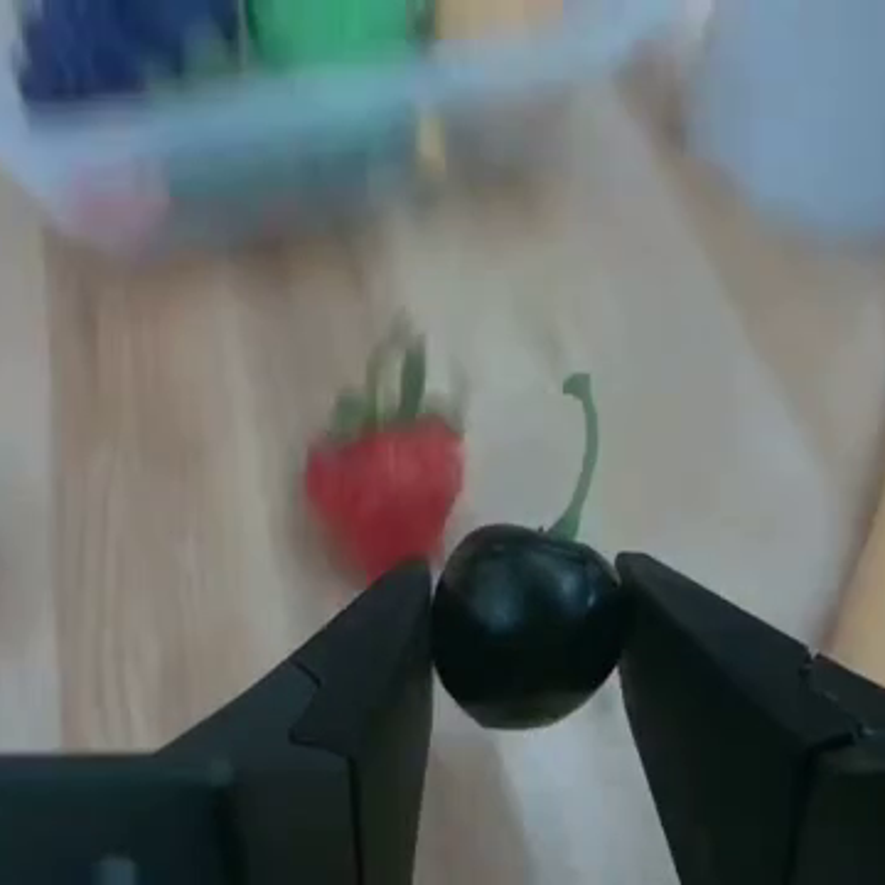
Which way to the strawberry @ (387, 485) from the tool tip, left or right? Looks like left.
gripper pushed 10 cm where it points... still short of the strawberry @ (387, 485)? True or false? false
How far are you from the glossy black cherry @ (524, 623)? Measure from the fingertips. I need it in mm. I estimate 14 mm.
